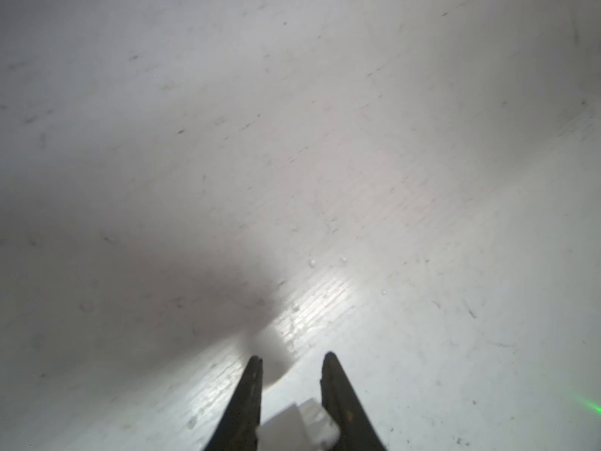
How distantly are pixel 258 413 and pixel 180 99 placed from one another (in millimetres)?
106

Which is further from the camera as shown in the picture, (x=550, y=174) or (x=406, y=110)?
(x=550, y=174)

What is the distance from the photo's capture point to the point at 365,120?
122 millimetres

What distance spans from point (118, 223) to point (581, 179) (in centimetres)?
29.3

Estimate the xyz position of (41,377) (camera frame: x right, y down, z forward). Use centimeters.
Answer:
(-9.1, 5.0, 8.6)

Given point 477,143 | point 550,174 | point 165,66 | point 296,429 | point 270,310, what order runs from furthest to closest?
point 550,174
point 477,143
point 270,310
point 165,66
point 296,429

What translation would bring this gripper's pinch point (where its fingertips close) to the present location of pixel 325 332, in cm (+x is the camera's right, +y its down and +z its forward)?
(1.7, 0.0, 3.2)

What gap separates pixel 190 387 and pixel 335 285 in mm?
76

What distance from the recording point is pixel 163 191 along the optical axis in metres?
0.094

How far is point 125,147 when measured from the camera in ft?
0.289

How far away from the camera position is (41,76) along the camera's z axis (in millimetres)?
78

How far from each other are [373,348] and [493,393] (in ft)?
0.366

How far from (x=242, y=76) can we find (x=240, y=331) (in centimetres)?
10.0

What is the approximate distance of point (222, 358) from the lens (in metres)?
0.110

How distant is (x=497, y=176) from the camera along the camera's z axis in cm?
16.0

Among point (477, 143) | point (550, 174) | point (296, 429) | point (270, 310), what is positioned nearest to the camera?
point (296, 429)

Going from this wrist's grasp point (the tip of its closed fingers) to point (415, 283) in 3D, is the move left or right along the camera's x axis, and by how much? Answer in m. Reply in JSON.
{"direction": "right", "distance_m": 0.068}

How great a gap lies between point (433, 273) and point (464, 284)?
2.7 centimetres

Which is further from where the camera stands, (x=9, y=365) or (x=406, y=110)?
(x=406, y=110)

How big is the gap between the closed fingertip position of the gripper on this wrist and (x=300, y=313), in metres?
0.028

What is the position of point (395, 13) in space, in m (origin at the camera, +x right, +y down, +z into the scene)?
(0.046, -0.096, 0.122)

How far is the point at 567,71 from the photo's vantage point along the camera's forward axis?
0.576ft

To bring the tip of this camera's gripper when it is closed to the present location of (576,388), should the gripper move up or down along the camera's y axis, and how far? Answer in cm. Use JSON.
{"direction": "down", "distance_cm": 7.6}

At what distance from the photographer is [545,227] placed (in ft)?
0.601

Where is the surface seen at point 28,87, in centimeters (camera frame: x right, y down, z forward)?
(-8.7, -4.1, 7.7)

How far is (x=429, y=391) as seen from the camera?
0.158 meters

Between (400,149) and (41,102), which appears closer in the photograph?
(41,102)
